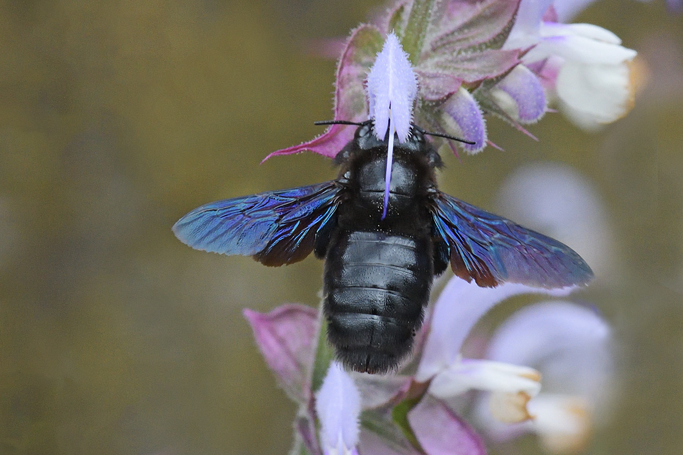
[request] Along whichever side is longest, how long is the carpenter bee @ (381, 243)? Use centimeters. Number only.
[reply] 4.1
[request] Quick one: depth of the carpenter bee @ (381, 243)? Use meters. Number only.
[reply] 0.103
